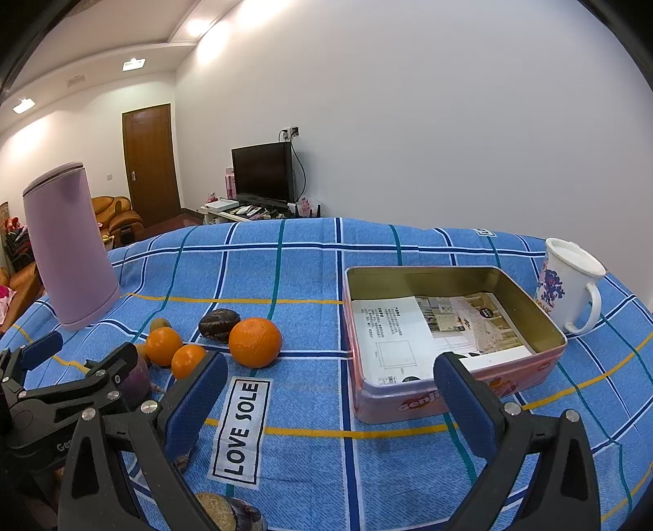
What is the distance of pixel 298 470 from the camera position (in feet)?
0.413

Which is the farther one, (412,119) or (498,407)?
(412,119)

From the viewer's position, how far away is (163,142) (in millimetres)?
3027

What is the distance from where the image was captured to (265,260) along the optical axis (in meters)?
0.317

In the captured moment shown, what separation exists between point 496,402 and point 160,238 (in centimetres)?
45.6

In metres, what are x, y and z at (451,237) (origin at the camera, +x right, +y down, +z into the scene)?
(0.170, -0.061, 0.319)

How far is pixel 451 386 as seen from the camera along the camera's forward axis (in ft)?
0.282

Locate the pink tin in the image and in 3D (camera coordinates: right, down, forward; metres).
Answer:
[379, 404], at (0.032, 0.078, 0.143)

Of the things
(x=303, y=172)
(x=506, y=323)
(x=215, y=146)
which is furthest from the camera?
(x=215, y=146)

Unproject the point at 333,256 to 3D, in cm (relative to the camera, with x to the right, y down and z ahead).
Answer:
(0.5, -3.2, 31.8)

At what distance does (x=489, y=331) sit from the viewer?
9.10 inches

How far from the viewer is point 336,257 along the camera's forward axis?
317mm

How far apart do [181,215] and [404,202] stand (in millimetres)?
3984

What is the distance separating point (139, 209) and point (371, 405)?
455.4cm

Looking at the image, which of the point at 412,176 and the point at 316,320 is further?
the point at 412,176

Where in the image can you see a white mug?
[569, 292]

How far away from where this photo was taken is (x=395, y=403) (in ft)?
0.473

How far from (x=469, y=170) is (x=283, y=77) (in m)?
1.481

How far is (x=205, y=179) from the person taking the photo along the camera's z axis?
9.131 feet

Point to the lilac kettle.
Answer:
(67,244)
